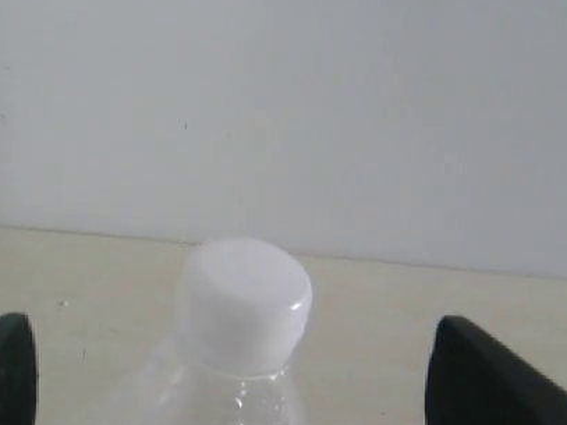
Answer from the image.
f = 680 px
I need to move sideways to line up with the white cap at pixel (245, 303), and the move is 0.2 cm right.
In the gripper's forward direction, the gap from the tips to the white cap at pixel (245, 303) measures 3.4 cm.
